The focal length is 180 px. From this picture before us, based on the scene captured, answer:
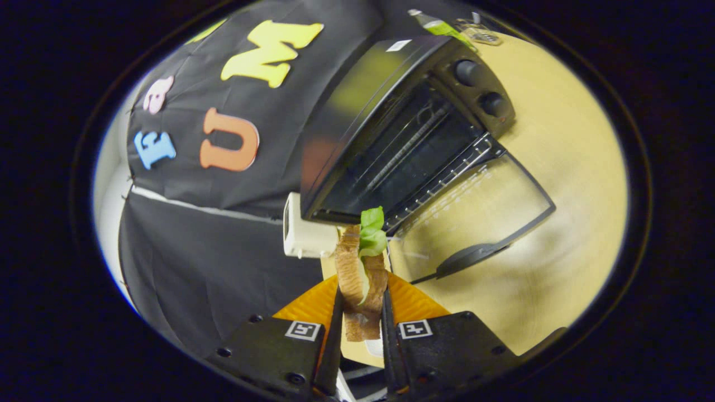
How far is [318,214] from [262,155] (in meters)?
0.546

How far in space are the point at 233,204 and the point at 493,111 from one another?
1059mm

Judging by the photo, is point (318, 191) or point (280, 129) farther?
point (280, 129)

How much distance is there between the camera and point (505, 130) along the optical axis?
0.200 metres

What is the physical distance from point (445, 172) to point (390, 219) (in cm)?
14.7

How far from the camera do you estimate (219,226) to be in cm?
72.5

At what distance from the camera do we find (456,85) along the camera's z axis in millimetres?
131

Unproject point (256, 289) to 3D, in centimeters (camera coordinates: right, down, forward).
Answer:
(-54.0, 50.0, 68.8)

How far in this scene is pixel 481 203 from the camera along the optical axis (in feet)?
0.797

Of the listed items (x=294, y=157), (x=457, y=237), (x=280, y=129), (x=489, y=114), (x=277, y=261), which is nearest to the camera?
(x=489, y=114)

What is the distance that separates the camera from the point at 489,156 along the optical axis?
0.216 metres

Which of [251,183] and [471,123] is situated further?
[251,183]

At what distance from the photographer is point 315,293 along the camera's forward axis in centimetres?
10.3

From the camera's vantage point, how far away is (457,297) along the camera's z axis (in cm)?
22.3

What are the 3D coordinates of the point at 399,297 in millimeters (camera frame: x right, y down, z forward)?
(23, 68, 97)

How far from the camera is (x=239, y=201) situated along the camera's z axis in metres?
0.767

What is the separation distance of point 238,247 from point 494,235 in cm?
101.7

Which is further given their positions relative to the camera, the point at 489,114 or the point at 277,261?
the point at 277,261

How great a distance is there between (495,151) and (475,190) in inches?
3.32

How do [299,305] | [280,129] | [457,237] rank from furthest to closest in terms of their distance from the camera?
[280,129] → [457,237] → [299,305]

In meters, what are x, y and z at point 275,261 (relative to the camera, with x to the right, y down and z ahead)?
(-0.464, 0.349, 0.827)

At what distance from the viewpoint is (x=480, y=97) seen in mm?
145

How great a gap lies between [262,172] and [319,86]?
47.3 centimetres
